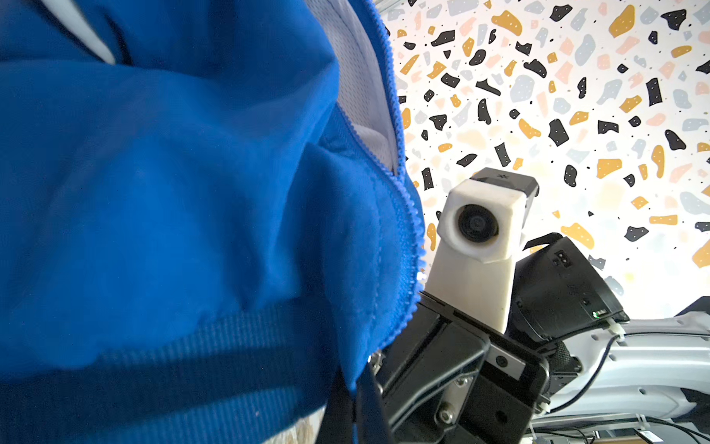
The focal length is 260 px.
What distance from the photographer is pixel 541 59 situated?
656 mm

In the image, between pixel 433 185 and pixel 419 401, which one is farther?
pixel 433 185

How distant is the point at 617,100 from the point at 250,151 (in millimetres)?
886

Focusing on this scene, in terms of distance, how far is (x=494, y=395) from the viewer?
5.48 inches

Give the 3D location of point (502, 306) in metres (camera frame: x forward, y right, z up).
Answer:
(0.145, 0.082, -0.044)

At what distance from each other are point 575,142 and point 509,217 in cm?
71.7

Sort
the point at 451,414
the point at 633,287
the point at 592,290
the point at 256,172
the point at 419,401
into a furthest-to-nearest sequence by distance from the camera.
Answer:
the point at 633,287 → the point at 592,290 → the point at 451,414 → the point at 419,401 → the point at 256,172

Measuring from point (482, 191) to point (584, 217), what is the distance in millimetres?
706

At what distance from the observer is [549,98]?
0.652 metres

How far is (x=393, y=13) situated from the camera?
0.717m

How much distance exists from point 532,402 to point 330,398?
122 millimetres

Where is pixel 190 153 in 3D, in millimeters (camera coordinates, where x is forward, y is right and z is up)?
(62, -39, 15)

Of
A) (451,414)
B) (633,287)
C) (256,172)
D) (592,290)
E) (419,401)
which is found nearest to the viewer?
(256,172)

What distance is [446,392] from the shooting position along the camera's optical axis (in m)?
0.135

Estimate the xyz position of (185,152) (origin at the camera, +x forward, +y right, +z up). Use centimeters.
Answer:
(6.1, -4.0, 1.5)

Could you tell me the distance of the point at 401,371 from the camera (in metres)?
0.114

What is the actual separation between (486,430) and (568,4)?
0.892 m

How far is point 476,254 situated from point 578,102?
2.457ft

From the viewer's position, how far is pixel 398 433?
11.6 cm

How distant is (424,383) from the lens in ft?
0.363

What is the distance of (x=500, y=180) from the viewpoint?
133mm

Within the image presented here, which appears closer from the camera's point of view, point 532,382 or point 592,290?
point 532,382

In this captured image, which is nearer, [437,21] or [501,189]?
[501,189]
